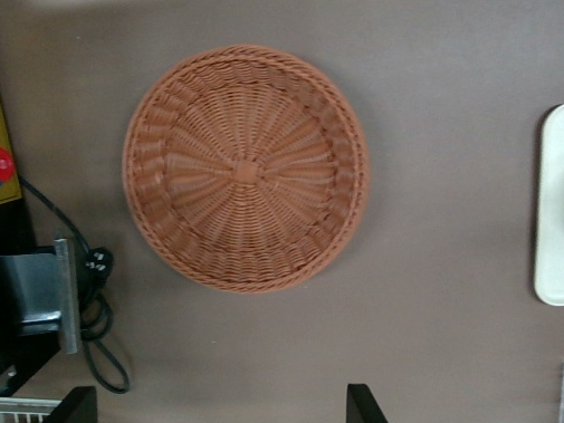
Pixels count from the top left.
Comparing how far the spot at 48,401 and the spot at 302,44 are from the camera, the farther is the spot at 48,401.
Looking at the spot at 222,32 and the spot at 99,301, the one further back is the spot at 99,301.
The camera's distance to the spot at 150,259 comes out to 59.7 cm.
The scene depth at the spot at 150,334 is 62.3 cm.
